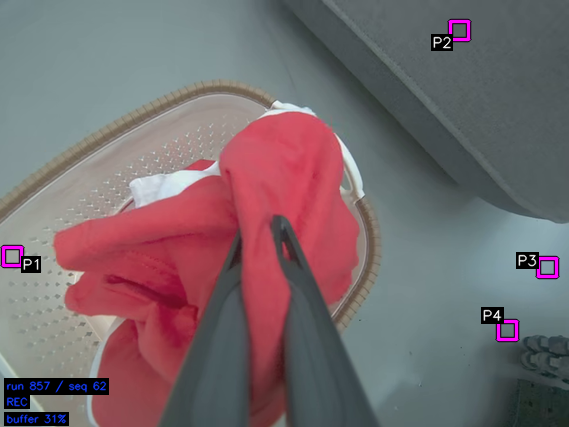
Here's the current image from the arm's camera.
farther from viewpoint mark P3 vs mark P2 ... Mark P3
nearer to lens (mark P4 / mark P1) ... Mark P1
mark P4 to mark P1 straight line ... 58.7 cm
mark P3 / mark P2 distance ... 40.6 cm
